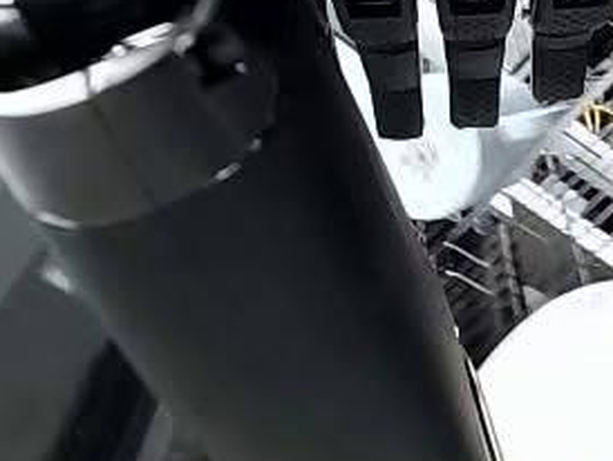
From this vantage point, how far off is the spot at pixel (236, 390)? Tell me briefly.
Somewhere near 6.8 centimeters.
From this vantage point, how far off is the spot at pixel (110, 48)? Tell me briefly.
Somewhere near 5.5 centimeters.
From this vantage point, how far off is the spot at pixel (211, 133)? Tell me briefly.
Somewhere near 5.4 centimeters.
